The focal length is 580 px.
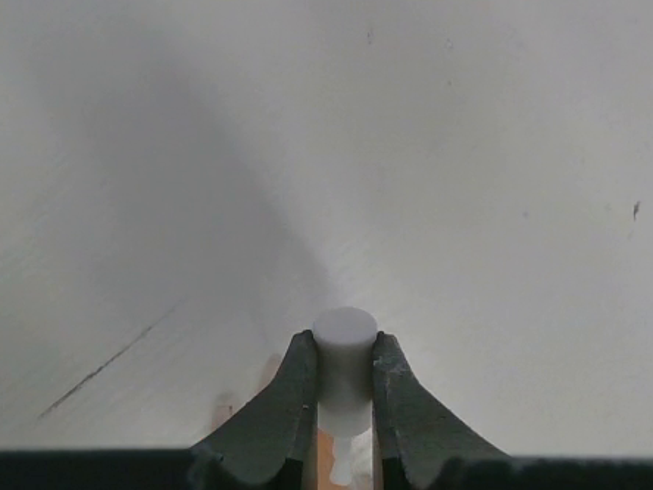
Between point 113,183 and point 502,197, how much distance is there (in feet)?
0.463

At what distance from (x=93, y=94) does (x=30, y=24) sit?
29 mm

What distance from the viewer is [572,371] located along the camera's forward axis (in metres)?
0.228

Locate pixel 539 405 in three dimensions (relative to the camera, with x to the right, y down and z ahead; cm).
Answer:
(8.6, 6.5, 22.7)

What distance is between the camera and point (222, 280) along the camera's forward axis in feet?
0.679

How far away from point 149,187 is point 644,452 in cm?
22.8

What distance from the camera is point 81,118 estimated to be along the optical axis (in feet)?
0.652

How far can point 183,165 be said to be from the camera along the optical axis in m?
0.204

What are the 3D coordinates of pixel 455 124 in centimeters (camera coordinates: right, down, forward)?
(4.8, -4.5, 21.7)

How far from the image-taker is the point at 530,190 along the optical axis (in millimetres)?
222

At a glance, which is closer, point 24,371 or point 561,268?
point 24,371

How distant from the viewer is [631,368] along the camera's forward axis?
0.232 metres

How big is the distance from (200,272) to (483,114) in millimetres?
120

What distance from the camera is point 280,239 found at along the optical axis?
0.209 m

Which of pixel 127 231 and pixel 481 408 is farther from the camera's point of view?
pixel 481 408

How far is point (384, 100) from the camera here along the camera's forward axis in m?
0.212

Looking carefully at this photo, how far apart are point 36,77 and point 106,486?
0.195 meters

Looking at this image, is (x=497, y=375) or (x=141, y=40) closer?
(x=141, y=40)

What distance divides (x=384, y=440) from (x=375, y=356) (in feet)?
0.142

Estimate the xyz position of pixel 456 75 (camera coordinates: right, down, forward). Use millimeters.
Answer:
(48, -63, 216)

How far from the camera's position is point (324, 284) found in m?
0.212
